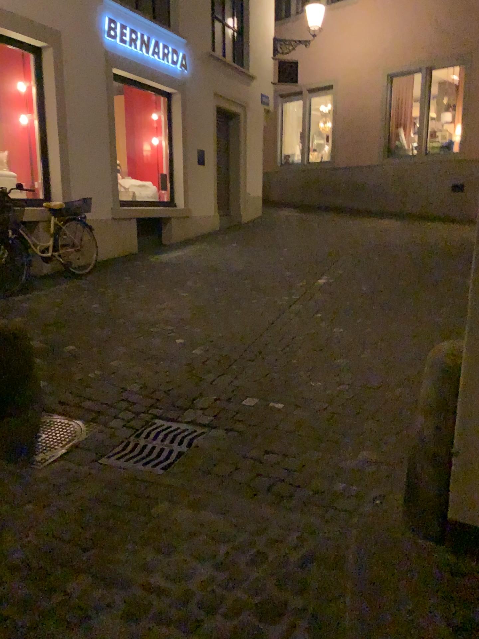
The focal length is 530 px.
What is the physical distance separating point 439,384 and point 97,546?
1384 millimetres

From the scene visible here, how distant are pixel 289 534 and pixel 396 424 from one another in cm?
103

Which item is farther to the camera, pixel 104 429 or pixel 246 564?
pixel 104 429

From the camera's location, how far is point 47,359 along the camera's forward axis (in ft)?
12.7

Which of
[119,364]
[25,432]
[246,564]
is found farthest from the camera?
[119,364]

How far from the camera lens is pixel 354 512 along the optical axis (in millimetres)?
2076

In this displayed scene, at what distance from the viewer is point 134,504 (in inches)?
88.7

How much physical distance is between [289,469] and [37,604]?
1.17 meters

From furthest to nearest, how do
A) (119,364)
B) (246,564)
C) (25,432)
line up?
(119,364) → (25,432) → (246,564)

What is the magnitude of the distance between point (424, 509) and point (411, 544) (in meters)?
0.17

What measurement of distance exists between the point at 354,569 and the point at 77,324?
135 inches

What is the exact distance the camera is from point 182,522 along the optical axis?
2.11 metres

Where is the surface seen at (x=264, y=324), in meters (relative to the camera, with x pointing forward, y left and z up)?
(4.62, -0.23, -0.10)

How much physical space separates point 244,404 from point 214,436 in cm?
40

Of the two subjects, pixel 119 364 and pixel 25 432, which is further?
pixel 119 364

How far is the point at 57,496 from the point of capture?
2.33m

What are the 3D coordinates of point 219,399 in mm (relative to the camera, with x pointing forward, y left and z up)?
(3270, 117, -536)

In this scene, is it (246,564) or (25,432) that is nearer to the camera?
(246,564)

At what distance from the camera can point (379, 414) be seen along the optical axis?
290 centimetres

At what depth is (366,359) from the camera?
3695 millimetres

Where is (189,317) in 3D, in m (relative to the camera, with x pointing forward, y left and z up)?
(4.85, 0.45, -0.04)

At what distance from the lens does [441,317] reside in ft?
14.5

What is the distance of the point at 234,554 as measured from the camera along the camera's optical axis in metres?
1.90
